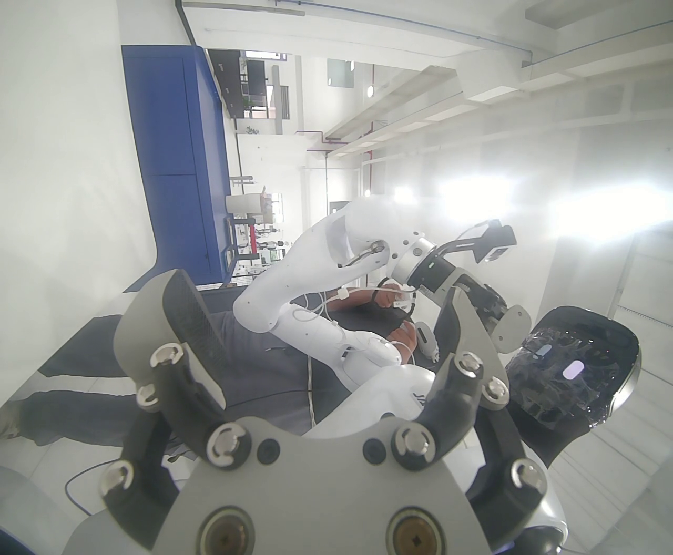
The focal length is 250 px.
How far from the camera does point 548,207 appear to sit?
3.585m

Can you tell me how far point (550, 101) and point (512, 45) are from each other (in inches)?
46.43

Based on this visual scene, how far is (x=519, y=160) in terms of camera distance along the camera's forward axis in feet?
12.614

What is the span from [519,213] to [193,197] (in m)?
4.837

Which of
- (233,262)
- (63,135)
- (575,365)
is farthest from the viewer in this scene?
(233,262)

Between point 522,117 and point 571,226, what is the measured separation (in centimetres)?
187.9

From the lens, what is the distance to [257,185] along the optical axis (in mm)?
7110

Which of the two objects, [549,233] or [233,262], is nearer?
[233,262]

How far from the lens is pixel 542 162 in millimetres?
3570

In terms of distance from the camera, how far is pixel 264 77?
5500 millimetres

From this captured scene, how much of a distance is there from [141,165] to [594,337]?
102.4 cm

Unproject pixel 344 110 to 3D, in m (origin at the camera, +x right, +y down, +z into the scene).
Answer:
(0.450, -4.381, 6.488)

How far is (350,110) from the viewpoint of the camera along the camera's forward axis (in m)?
6.502

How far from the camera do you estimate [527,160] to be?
12.271ft

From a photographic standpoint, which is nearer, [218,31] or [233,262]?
[233,262]

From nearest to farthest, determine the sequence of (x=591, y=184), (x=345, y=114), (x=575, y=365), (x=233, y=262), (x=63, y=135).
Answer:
(x=63, y=135) → (x=575, y=365) → (x=233, y=262) → (x=591, y=184) → (x=345, y=114)

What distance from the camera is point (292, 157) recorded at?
278.99 inches

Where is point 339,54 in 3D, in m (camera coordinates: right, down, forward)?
(0.213, -3.846, 4.162)

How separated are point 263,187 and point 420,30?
494.9 centimetres

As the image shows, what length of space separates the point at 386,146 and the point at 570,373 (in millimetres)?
7154

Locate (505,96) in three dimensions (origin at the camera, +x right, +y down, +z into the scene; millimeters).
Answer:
(2937, -2979, 3906)

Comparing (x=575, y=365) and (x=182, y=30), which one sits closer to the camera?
(x=575, y=365)

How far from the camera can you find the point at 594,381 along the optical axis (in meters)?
0.349
